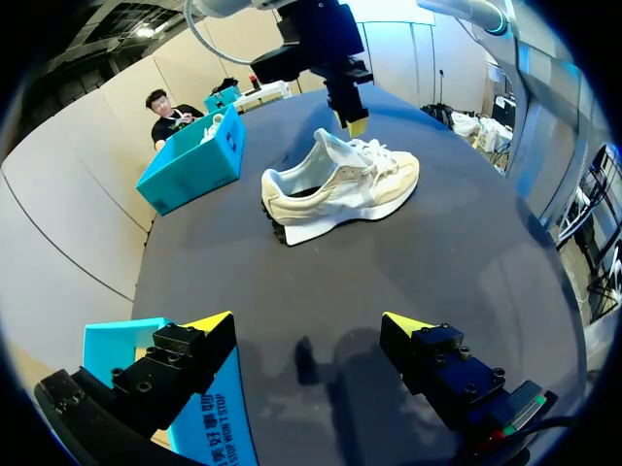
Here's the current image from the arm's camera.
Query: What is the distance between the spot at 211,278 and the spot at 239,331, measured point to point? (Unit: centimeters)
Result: about 12.4 centimeters
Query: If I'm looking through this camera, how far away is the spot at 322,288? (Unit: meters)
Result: about 0.290 meters
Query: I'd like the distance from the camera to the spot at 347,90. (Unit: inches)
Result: about 7.3 inches
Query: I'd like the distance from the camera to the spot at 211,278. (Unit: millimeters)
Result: about 350 millimeters
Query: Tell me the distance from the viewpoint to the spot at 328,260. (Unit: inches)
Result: about 12.4 inches
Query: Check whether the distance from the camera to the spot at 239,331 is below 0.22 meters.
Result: no
